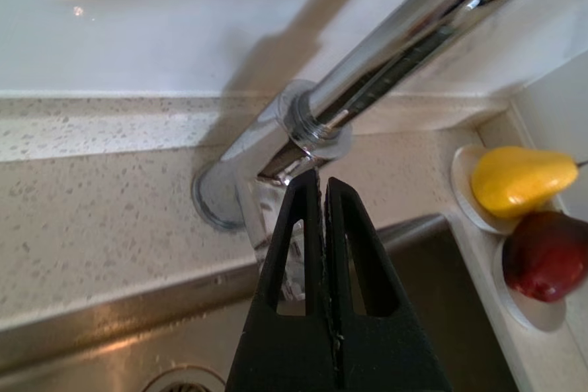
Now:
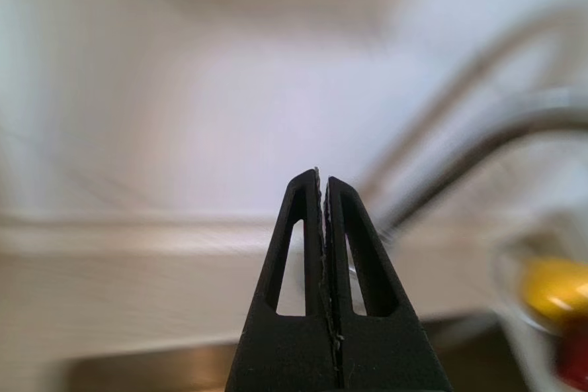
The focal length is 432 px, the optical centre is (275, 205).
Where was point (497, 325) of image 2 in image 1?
[448, 233]
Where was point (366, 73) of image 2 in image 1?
out of view
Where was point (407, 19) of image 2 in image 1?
out of view
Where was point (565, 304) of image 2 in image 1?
[525, 201]
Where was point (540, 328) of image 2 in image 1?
[491, 229]
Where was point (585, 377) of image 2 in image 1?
[546, 284]
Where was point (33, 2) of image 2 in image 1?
out of view
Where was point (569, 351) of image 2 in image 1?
[530, 256]
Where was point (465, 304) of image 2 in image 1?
[412, 209]
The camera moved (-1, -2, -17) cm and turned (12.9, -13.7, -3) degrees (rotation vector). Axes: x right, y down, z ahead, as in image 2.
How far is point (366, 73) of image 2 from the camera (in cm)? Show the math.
Match in image 1: out of view, so can't triangulate
Depth ≈ 29.9 cm
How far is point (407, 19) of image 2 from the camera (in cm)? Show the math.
Match in image 1: out of view, so can't triangulate
Depth ≈ 26.6 cm
